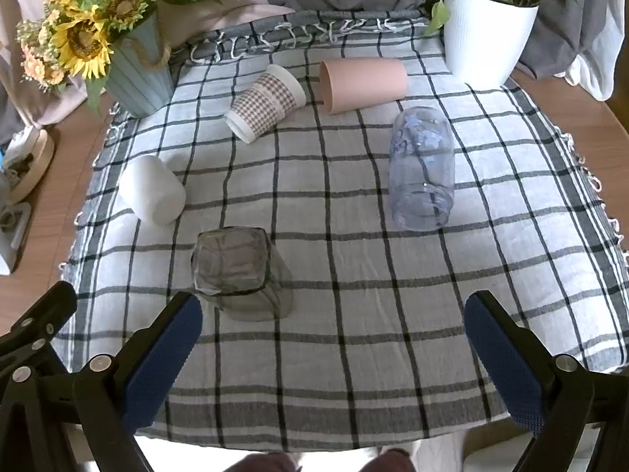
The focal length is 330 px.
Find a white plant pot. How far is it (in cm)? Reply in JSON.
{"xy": [489, 39], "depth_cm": 36.8}
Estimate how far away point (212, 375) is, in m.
0.261
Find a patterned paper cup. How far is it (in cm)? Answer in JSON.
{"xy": [266, 101], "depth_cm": 38.4}
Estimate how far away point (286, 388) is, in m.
0.253
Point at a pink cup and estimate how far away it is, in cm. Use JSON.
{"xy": [361, 85], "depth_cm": 38.9}
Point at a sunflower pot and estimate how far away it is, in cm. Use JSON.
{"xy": [140, 81], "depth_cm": 42.1}
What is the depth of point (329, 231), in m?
0.337
